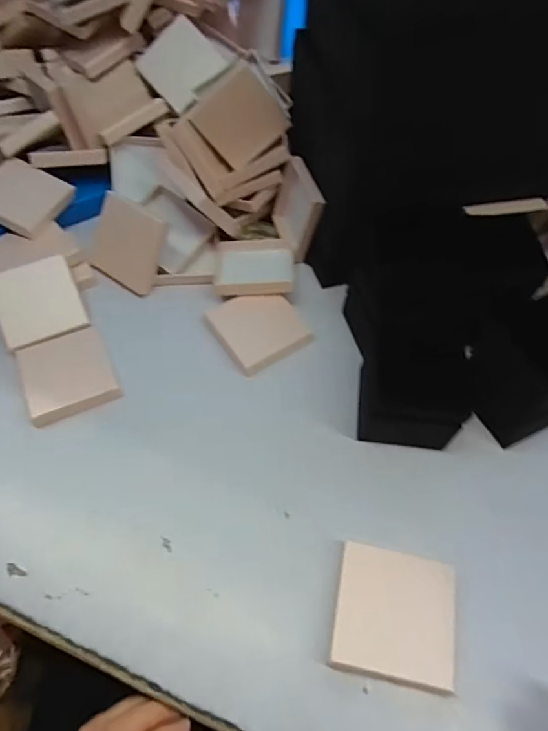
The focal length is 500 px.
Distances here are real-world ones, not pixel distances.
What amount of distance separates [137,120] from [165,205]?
0.10 meters

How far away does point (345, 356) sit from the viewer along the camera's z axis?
45.7 cm

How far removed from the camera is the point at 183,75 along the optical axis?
54.8cm

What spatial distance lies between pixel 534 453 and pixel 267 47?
0.50m

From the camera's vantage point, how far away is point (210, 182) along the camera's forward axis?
0.52m

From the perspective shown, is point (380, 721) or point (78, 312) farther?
point (78, 312)

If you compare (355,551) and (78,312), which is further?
(78,312)

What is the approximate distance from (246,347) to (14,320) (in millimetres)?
210

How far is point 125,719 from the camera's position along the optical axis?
313 millimetres

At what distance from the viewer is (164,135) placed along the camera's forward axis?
48.6 cm

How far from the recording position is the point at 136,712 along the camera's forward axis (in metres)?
0.32

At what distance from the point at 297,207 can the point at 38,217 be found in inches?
10.32

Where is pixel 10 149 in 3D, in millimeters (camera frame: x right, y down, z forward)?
(-272, -223, 519)

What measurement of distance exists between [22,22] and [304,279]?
0.45 m

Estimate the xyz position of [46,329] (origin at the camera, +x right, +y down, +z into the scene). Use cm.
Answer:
(-20.8, -3.3, 45.9)

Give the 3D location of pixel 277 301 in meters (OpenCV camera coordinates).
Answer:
(0.003, -0.062, 0.481)

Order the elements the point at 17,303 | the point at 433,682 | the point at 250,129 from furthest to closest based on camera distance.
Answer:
the point at 250,129, the point at 17,303, the point at 433,682

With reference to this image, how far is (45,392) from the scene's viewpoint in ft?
1.40

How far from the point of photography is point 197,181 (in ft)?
1.67

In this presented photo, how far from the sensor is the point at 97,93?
0.57m

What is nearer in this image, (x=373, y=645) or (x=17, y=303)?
(x=373, y=645)

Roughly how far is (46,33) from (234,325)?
1.470 feet

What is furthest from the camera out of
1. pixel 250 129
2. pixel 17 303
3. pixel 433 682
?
pixel 250 129
